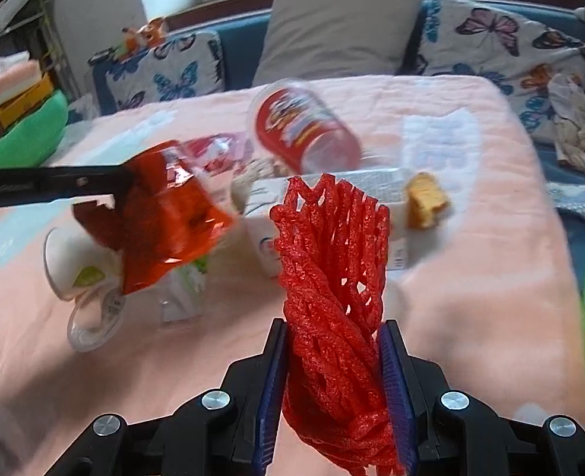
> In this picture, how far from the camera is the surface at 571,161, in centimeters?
72.9
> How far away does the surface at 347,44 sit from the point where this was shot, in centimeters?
104.0
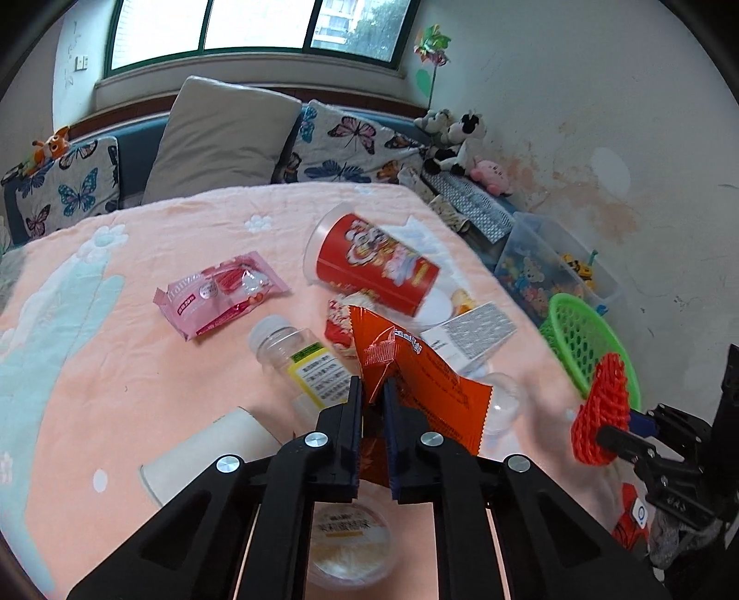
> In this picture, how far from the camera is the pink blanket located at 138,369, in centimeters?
19.0
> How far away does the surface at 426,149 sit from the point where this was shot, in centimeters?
117.5
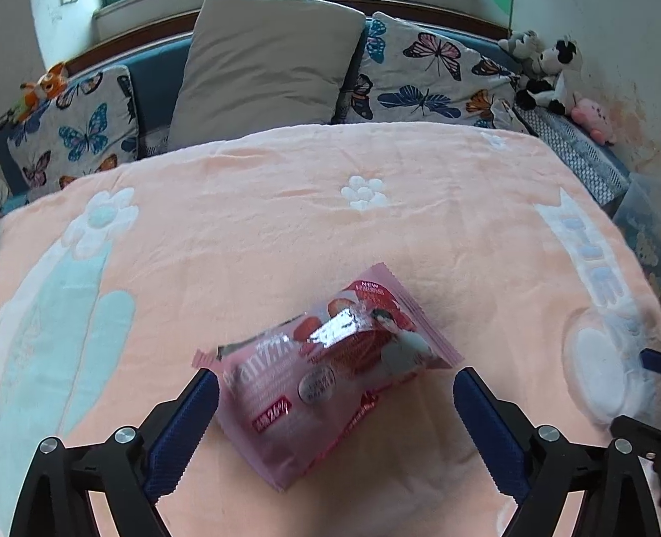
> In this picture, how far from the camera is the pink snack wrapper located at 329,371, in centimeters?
13.1
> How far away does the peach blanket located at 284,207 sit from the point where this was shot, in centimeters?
24.2
